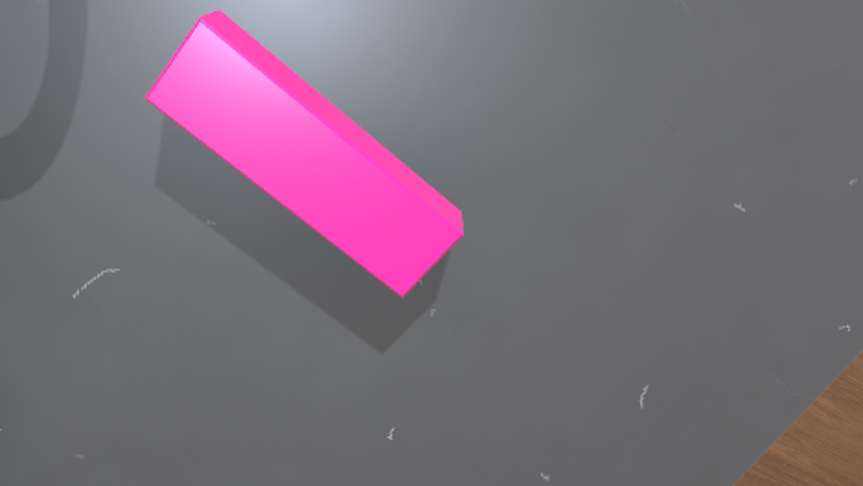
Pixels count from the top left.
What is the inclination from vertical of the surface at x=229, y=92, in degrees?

90

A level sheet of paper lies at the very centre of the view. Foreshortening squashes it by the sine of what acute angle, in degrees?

67

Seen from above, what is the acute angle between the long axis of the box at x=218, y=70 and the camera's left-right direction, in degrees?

41

